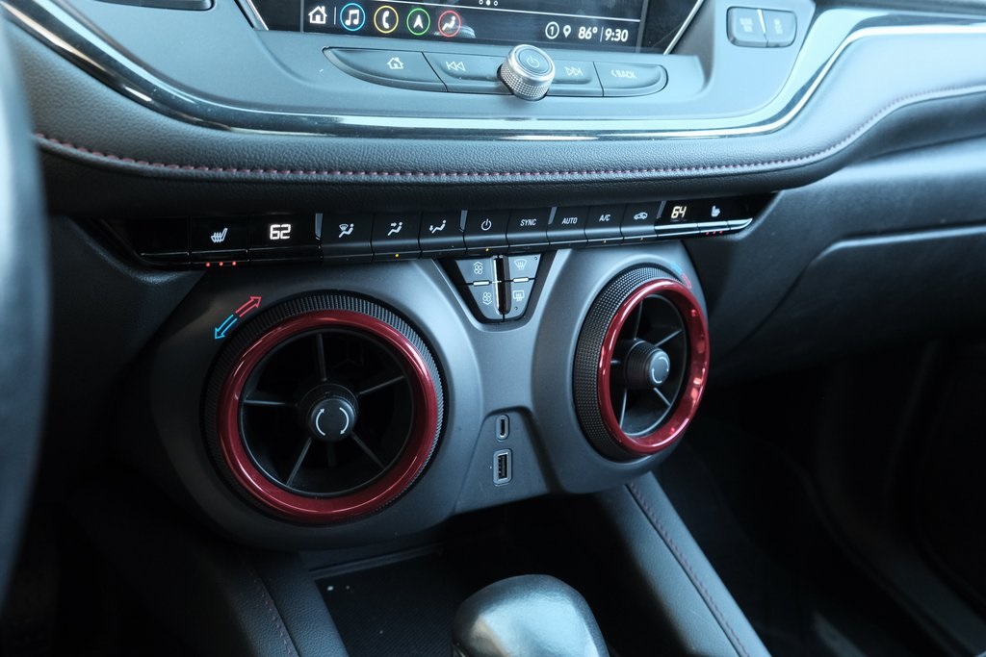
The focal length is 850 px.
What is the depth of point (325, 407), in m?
0.364
